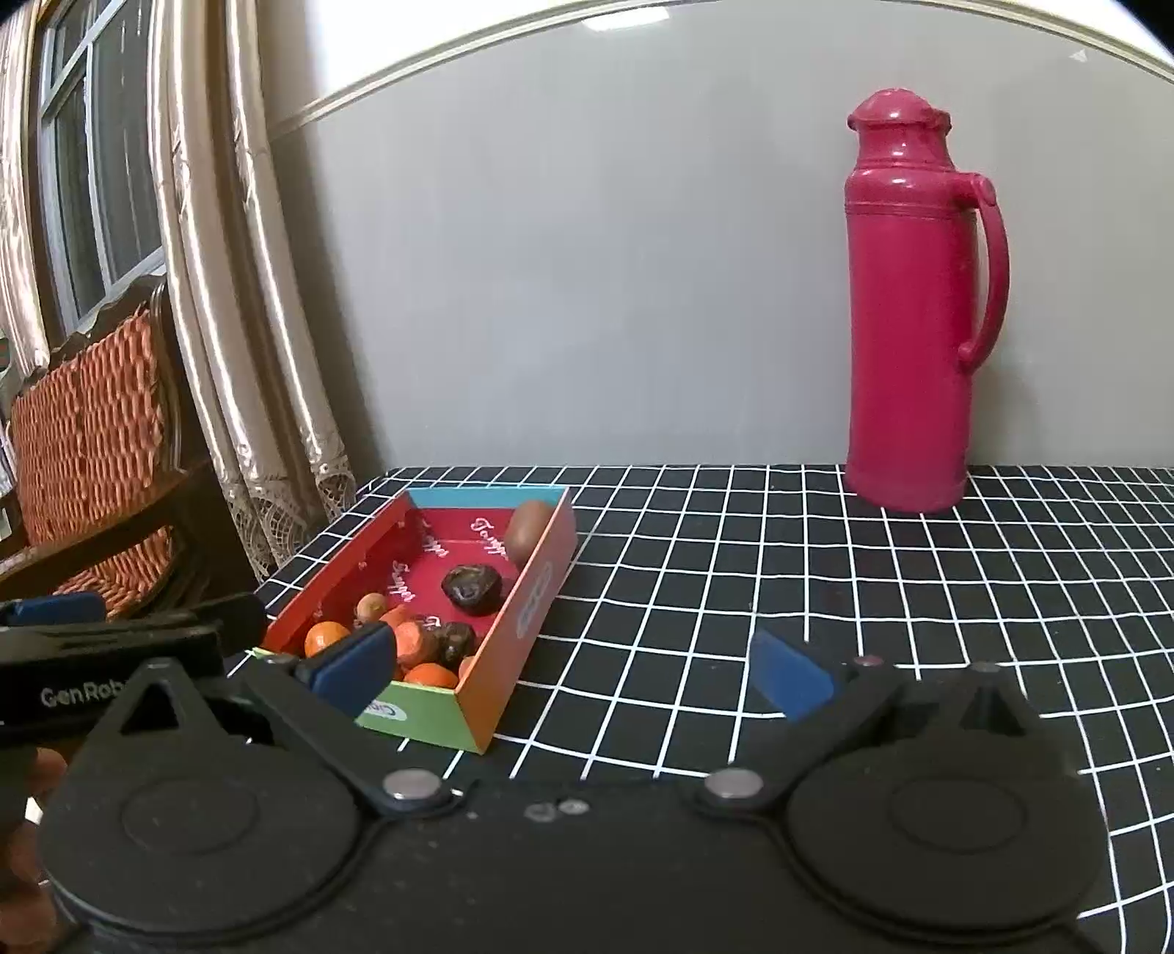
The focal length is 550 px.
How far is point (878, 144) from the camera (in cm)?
34.1
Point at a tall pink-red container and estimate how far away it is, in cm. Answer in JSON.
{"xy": [919, 349], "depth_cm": 38.8}
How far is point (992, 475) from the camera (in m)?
0.473
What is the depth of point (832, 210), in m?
0.460
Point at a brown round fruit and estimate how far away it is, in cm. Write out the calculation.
Position in the image: (532, 514)
Endpoints: (510, 559), (539, 499)
Apparent size = √((539 - 510)² + (559 - 499)²) = 67 px
Real size ≈ 5.6 cm
Depth = focal length × real size / apparent size = 550 × 5.6 / 67 = 46.0 cm
